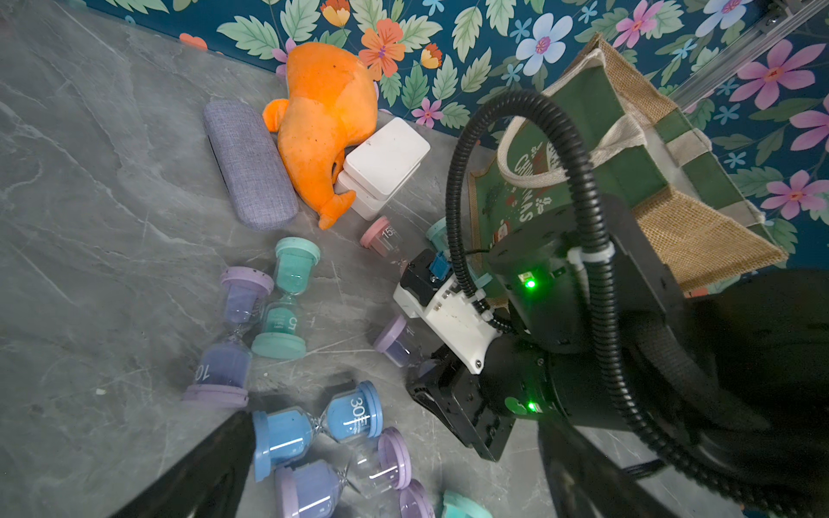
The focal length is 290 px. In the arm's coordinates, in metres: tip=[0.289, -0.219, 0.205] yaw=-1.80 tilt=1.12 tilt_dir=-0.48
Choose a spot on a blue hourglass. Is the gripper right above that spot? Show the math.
Blue hourglass: at (317, 430)
Spot straight below the gripper: (302, 449)
Gap right in the picture ≈ 0.012 m
Gap up in the picture ≈ 0.013 m
Picture right, in the arm's axes = (cos(yaw), sin(yaw)) = (cos(-1.80), sin(-1.80)) = (-0.227, -0.974)
Picture up, in the arm's axes = (-sin(yaw), cos(yaw)) = (0.974, -0.227)
Move = gap right * picture right + gap up * picture up = 0.012 * (-0.227, -0.974) + 0.013 * (0.974, -0.227) = (0.010, -0.015) m
Goal = tip + move = (0.289, -0.219) + (0.010, -0.015) = (0.299, -0.234) m
Distance to move = sqrt(0.010^2 + (-0.015)^2) = 0.018 m
Lined up (within 0.02 m)? 0.018 < 0.02, so yes
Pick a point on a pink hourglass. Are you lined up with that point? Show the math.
Pink hourglass: at (381, 233)
Spot straight below the gripper: (302, 449)
Gap right in the picture ≈ 0.053 m
Gap up in the picture ≈ 0.208 m
Picture right, in the arm's axes = (cos(yaw), sin(yaw)) = (cos(-1.80), sin(-1.80)) = (-0.227, -0.974)
Picture up, in the arm's axes = (-sin(yaw), cos(yaw)) = (0.974, -0.227)
Move = gap right * picture right + gap up * picture up = 0.053 * (-0.227, -0.974) + 0.208 * (0.974, -0.227) = (0.191, -0.099) m
Goal = tip + move = (0.289, -0.219) + (0.191, -0.099) = (0.480, -0.318) m
Distance to move = sqrt(0.191^2 + (-0.099)^2) = 0.215 m
Lined up (within 0.02 m)? 0.215 >= 0.02, so no
